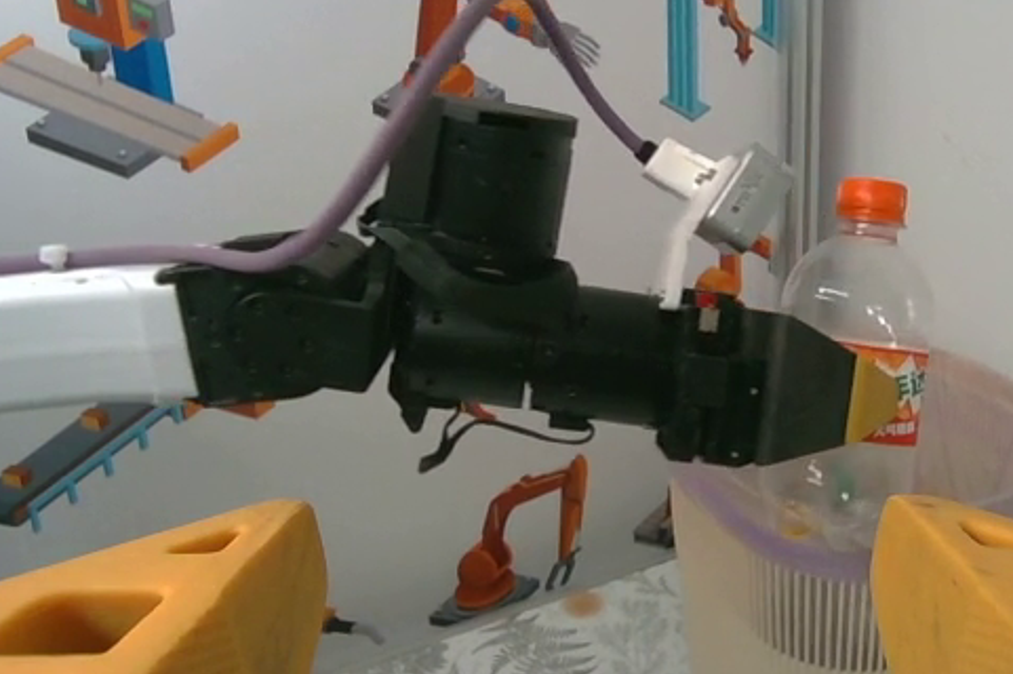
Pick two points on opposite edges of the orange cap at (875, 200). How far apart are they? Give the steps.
Real span ~ 2.9 cm
Edges: (837, 195), (905, 205)
Span in the image = sqrt((905 - 837)**2 + (205 - 195)**2) = 69 px
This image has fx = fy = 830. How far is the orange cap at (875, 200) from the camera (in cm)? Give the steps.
Depth = focal length * real span / span in the image = 830 * 2.9 / 69 = 34.9 cm
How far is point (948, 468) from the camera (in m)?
0.622
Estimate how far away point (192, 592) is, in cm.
7.0
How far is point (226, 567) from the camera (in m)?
0.074
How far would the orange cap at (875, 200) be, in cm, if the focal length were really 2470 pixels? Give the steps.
Depth = focal length * real span / span in the image = 2470 * 2.9 / 69 = 103.8 cm
